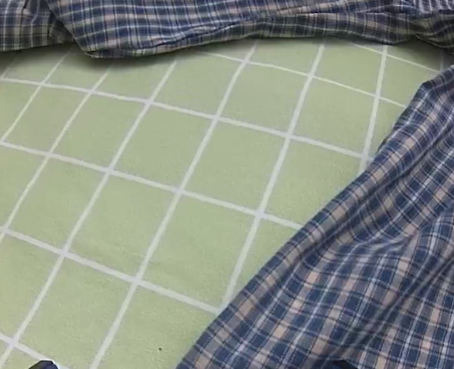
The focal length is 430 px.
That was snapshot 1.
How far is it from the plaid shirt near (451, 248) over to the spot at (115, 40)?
About 209 mm, straight-line.

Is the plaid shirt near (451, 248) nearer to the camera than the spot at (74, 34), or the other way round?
That's the plaid shirt near (451, 248).

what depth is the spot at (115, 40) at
I'd say 243 mm.

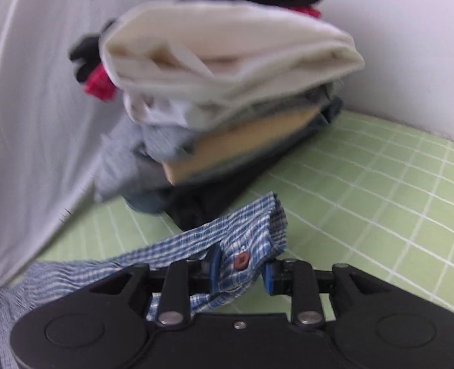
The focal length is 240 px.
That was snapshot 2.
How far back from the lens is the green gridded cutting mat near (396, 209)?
The green gridded cutting mat near (396, 209) sits about 205 mm away.

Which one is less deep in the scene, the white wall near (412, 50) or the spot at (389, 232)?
The spot at (389, 232) is nearer.

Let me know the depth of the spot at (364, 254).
186 mm, roughly.

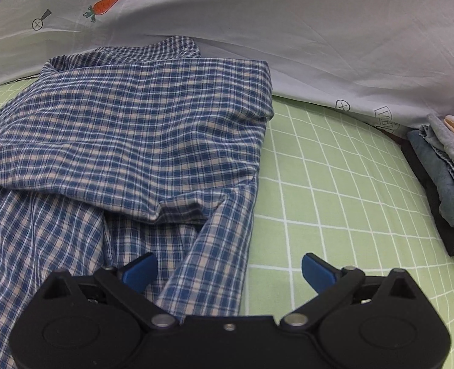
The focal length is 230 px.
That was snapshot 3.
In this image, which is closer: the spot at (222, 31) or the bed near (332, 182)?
That would be the bed near (332, 182).

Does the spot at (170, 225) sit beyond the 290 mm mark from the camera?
no

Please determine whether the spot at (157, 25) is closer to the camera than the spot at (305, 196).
no

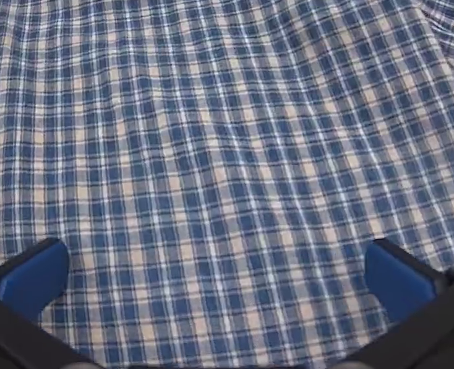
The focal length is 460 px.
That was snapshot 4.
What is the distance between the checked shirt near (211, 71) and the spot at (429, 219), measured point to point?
About 106 mm, straight-line.

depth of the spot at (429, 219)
Maybe 160 mm.

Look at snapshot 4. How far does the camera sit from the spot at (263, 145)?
It's about 173 mm away.

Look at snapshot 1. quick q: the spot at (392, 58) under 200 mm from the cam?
no

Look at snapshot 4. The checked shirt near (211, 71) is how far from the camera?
187 mm.

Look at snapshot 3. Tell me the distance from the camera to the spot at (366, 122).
Somewhere near 387 mm.

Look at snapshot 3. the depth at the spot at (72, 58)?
The spot at (72, 58) sits about 218 mm away.

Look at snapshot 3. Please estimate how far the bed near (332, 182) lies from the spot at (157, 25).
About 351 mm apart.

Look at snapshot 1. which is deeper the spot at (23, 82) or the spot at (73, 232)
It's the spot at (23, 82).

